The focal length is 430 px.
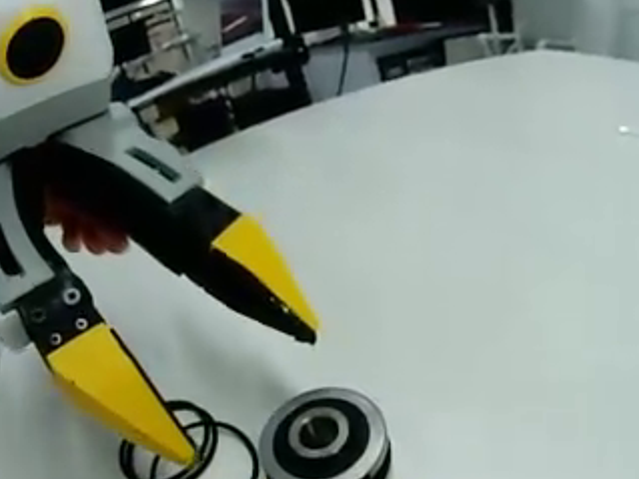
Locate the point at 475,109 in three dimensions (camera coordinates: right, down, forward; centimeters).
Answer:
(18.7, -16.1, 47.3)

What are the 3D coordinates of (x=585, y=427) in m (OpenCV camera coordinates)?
(0.094, 0.064, 0.117)

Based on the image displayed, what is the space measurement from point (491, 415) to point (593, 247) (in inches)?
5.08

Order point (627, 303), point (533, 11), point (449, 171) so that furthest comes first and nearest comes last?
point (533, 11), point (449, 171), point (627, 303)

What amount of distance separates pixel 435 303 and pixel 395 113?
379mm

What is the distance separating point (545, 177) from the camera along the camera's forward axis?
0.936 feet

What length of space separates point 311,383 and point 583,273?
0.147 meters

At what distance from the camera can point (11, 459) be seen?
15.4 centimetres

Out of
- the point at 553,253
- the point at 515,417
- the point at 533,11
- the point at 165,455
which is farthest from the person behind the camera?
the point at 533,11

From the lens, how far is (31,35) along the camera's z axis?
101 millimetres

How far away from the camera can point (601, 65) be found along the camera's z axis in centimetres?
67.3

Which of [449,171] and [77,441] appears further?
[449,171]

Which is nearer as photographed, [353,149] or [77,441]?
[77,441]

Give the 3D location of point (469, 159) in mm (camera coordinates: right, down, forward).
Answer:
(127, -70, 342)

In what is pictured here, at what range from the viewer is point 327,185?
13.78 inches

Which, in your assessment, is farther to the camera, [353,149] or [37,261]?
[353,149]

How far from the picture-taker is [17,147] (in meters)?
0.123

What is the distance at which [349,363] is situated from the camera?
174 millimetres

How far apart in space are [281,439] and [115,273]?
236 mm

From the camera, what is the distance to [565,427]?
4.71 inches

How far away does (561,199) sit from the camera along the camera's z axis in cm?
25.4

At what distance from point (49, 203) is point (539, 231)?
260mm

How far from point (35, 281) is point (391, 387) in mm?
134
